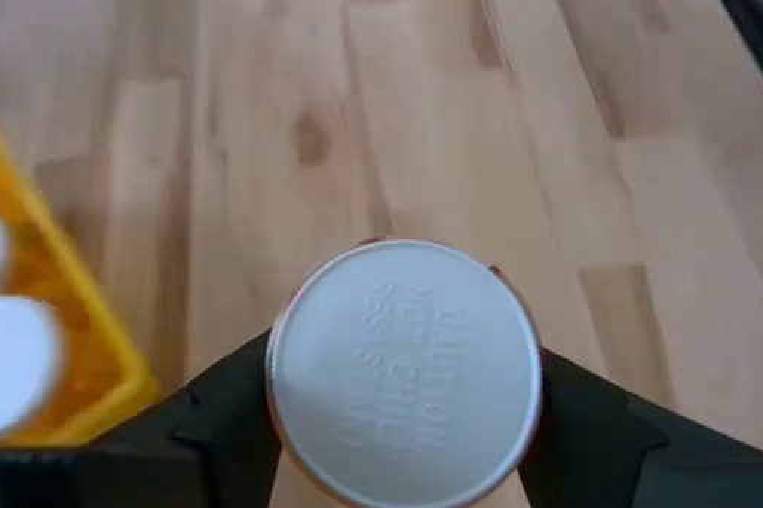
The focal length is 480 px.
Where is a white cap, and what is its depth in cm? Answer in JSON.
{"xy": [404, 369], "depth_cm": 7.7}
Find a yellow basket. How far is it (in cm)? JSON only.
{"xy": [104, 392], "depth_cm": 15.3}
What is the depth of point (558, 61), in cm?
26.6
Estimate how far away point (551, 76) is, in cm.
26.2
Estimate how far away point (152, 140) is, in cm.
25.9
